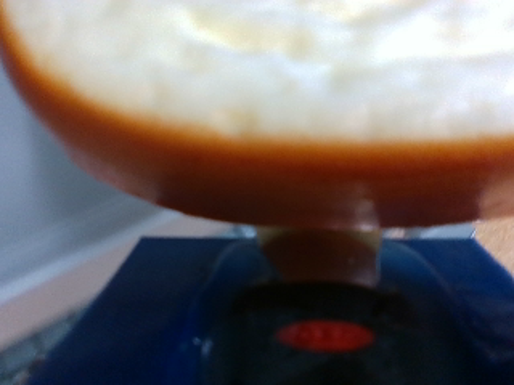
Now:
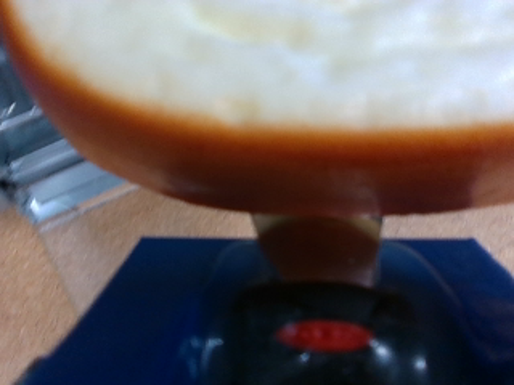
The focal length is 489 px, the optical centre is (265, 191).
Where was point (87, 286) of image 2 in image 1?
out of view
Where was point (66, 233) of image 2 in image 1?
out of view
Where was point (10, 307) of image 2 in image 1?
out of view
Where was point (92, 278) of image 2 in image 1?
out of view
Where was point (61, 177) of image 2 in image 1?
out of view
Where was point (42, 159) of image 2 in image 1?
out of view
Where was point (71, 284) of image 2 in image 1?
out of view
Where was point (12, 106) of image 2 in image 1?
out of view
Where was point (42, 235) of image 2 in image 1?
out of view
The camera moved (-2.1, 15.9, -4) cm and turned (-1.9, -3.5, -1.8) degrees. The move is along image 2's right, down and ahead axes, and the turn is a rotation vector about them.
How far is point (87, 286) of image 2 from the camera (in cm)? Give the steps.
In image 1: out of view, so can't triangulate
Depth ~ 36.2 cm
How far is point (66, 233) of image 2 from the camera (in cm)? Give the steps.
In image 1: out of view, so can't triangulate
Depth ~ 37.2 cm
